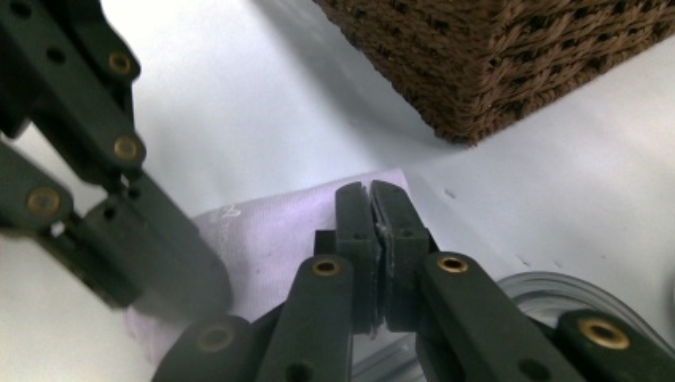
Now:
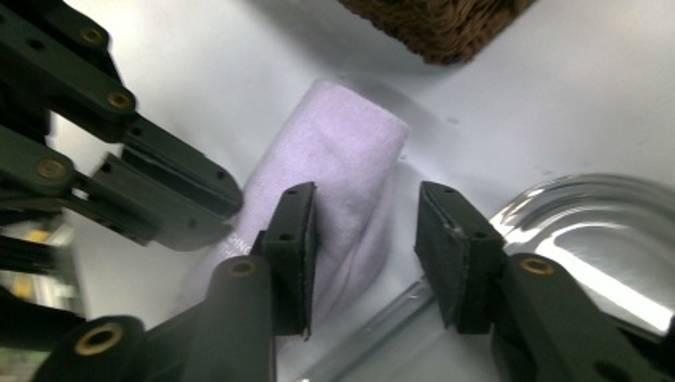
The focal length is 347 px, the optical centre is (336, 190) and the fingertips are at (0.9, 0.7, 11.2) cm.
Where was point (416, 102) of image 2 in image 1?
[419, 170]
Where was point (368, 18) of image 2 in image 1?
[390, 79]
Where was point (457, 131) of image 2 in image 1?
[453, 205]
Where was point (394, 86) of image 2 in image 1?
[401, 150]
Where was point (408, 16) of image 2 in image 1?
[433, 91]
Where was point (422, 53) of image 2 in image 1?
[436, 126]
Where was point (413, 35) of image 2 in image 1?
[431, 108]
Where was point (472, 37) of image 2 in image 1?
[483, 127]
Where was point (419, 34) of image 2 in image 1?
[439, 109]
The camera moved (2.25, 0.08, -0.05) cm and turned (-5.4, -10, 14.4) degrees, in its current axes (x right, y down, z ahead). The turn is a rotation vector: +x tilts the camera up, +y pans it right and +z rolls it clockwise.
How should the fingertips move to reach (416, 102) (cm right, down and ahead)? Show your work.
Same point in image 1: (419, 170)
Lens distortion: small
Without the rotation = (419, 170) rotated by (5.4, 10, -14.4) degrees = (475, 105)
Shift in x = 475 - 416 = 59 px
Pixels from centre = 475 - 336 = 139 px
Depth = (focal length · move right - pixels from centre · move ahead) / shift = (347 · 2.25 - 139 · (-0.05)) / 59 = (780.75 - (-6.95)) / 59 = 787.7 / 59 = 13.4 cm
Right of the camera = (x - centre x) · depth / focal length = (416 - 336) · 13.4 / 347 = 3.1 cm
Down from the camera = (y - centre y) · depth / focal length = (102 - 190) · 13.4 / 347 = -3.4 cm
Offset = (right, down, depth) - fingertips = (3.1, -3.4, 13.4) - (0.9, 0.7, 11.2) = (2.2, -4.1, 2.2) cm
Between the fingers? no
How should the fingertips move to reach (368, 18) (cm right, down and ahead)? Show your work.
Same point in image 1: (390, 79)
Lens distortion: small
Without the rotation = (390, 79) rotated by (5.4, 10, -14.4) degrees = (421, 18)
Shift in x = 421 - 368 = 53 px
Pixels from centre = 421 - 336 = 85 px
Depth = (focal length · move right - pixels from centre · move ahead) / shift = (347 · 2.25 - 85 · (-0.05)) / 53 = (780.75 - (-4.25)) / 53 = 785 / 53 = 14.8 cm
Right of the camera = (x - centre x) · depth / focal length = (368 - 336) · 14.8 / 347 = 1.4 cm
Down from the camera = (y - centre y) · depth / focal length = (18 - 190) · 14.8 / 347 = -7.3 cm
Offset = (right, down, depth) - fingertips = (1.4, -7.3, 14.8) - (0.9, 0.7, 11.2) = (0.5, -8.0, 3.6) cm
Between the fingers? no
